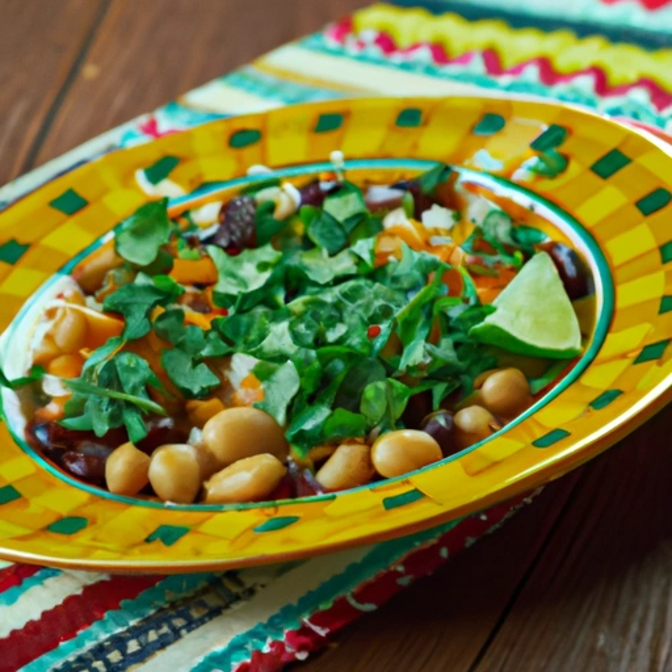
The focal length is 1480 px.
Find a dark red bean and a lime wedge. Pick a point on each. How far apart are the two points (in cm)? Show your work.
Dark red bean: at (570, 269), depth ≈ 39.7 cm
Lime wedge: at (533, 315), depth ≈ 38.3 cm
Difference in the image plane ≈ 1.7 cm
Depth difference = 39.7 - 38.3 = 1.4 cm
Straight-line distance = √(difference in the image plane² + depth difference²) = √(1.7² + 1.4²) = 2.2 cm
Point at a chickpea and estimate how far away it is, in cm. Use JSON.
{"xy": [243, 435], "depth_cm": 36.9}
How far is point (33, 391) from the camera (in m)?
0.404
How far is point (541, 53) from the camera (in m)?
0.568
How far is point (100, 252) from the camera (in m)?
0.444
